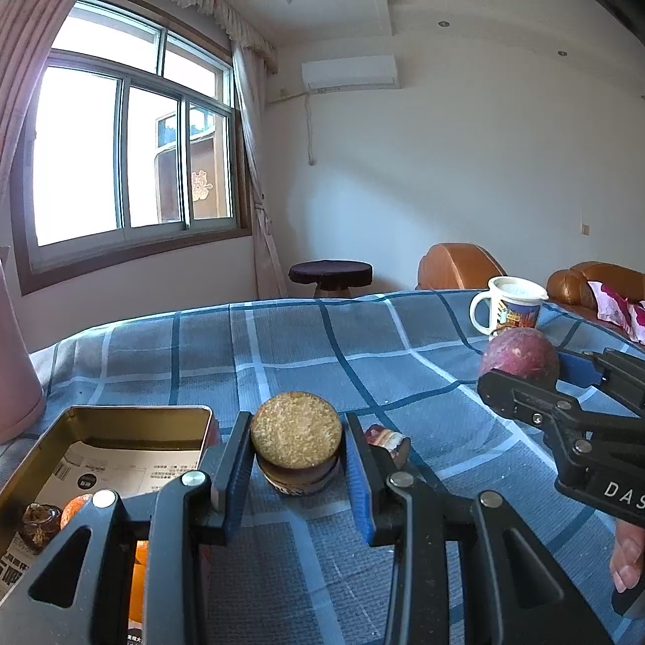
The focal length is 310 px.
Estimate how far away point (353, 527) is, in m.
0.17
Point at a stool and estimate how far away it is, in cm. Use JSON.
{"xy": [331, 276], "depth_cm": 208.1}
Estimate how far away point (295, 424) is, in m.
0.11
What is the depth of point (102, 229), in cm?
117.1
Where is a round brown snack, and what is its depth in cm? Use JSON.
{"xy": [296, 430], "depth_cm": 10.6}
